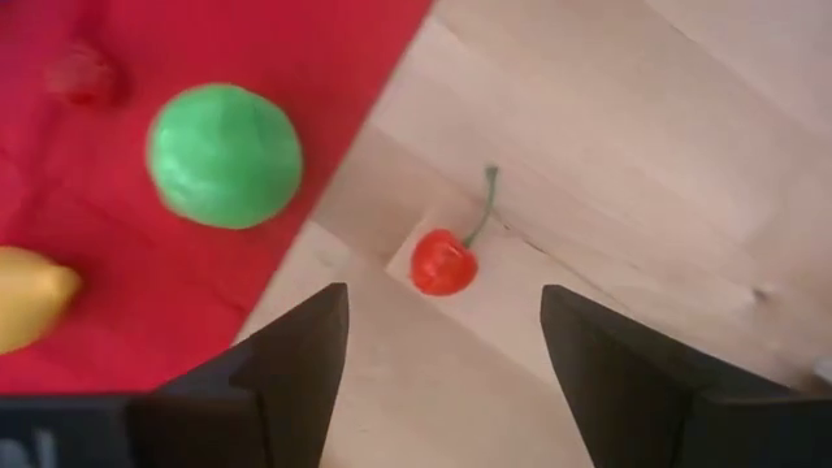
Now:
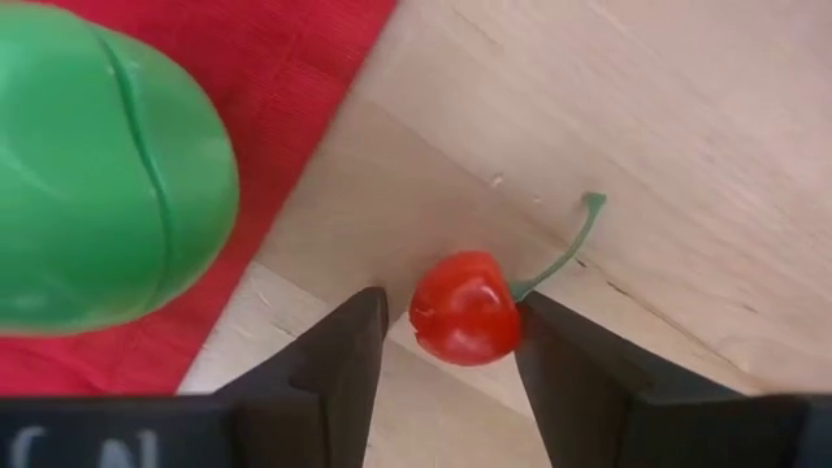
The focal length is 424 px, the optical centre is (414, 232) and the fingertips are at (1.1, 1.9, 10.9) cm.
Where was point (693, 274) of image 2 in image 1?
[587, 239]
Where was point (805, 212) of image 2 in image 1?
[661, 197]
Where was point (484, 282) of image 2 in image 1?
[449, 245]
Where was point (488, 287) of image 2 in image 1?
[451, 247]
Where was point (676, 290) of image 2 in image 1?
[578, 250]
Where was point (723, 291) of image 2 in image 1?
[613, 253]
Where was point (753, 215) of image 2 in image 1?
[625, 199]
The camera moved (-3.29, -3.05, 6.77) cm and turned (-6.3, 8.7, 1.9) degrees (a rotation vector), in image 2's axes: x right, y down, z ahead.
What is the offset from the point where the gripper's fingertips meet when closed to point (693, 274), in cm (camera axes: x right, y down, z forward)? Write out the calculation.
Match in image 1: (587, 239)
Lens distortion: small
With the camera's turn undone = (587, 239) rotated by (6.3, -8.7, -1.9) degrees = (516, 189)
Shift in x = 516 - 693 = -177 px
Pixels from centre = 516 - 414 = 102 px
Depth = (focal length * move right - pixels from centre * move ahead) / shift = (424 * (-3.29) - 102 * 6.77) / (-177) = (-1394.96 - 690.54) / (-177) = -2085.5 / (-177) = 11.8 cm
Right of the camera = (x - centre x) * depth / focal length = (693 - 414) * 11.8 / 424 = 7.8 cm
Down from the camera = (y - centre y) * depth / focal length = (274 - 232) * 11.8 / 424 = 1.2 cm
From the fingertips = (right, down, depth) - fingertips = (7.8, 1.2, 11.8) - (1.1, 1.9, 10.9) = (6.7, -0.7, 0.9) cm
Would closing now pinch that exact spot? no
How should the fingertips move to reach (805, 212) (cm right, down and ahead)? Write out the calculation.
Match in image 1: (661, 197)
Lens distortion: small
With the camera's turn undone = (661, 197) rotated by (6.3, -8.7, -1.9) degrees = (582, 147)
Shift in x = 582 - 805 = -223 px
Pixels from centre = 582 - 414 = 168 px
Depth = (focal length * move right - pixels from centre * move ahead) / shift = (424 * (-3.29) - 168 * 6.77) / (-223) = (-1394.96 - 1137.36) / (-223) = -2532.32 / (-223) = 11.4 cm
Right of the camera ≈ 10.7 cm
Down from the camera ≈ -0.5 cm
From the fingertips = (right, down, depth) - fingertips = (10.7, -0.5, 11.4) - (1.1, 1.9, 10.9) = (9.6, -2.4, 0.5) cm
Would closing now pinch that exact spot? no
